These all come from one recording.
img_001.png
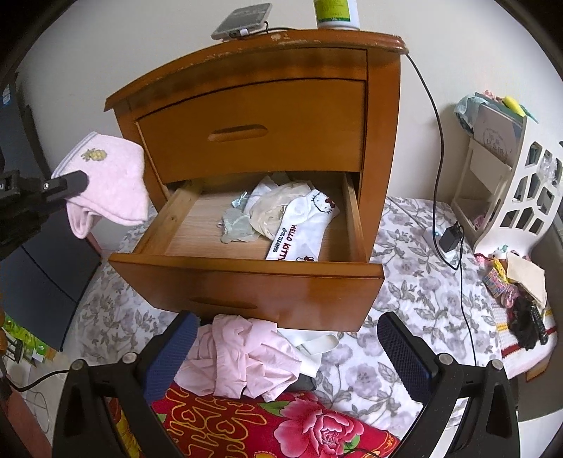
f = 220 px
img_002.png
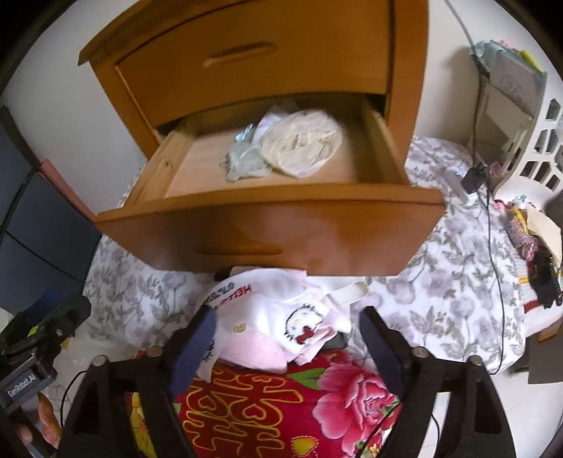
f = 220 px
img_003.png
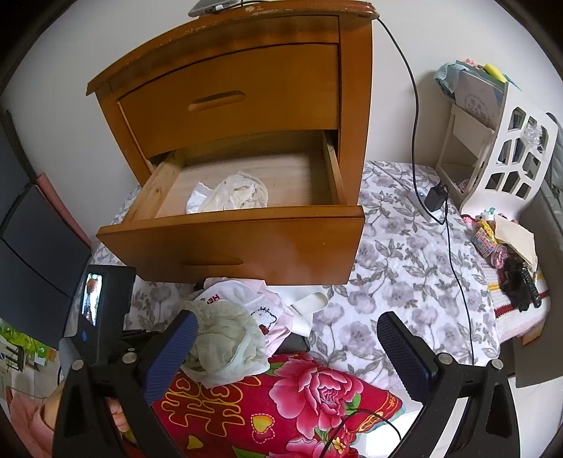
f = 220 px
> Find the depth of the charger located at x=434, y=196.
451 millimetres
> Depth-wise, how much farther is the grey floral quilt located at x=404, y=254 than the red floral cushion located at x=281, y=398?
262 millimetres
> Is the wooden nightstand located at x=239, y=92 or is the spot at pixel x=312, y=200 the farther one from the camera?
the spot at pixel x=312, y=200
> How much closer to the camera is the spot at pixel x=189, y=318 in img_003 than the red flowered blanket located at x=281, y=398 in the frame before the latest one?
75 millimetres
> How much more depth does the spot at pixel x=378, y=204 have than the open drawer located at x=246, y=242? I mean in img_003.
317 millimetres
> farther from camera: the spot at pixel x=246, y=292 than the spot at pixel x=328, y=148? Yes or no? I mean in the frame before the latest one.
no
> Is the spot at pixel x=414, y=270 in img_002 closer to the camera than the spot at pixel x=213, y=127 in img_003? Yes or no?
no
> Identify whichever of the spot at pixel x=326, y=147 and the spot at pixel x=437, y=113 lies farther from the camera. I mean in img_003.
the spot at pixel x=437, y=113
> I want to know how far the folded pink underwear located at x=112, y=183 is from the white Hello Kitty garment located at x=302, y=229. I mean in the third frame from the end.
296 millimetres
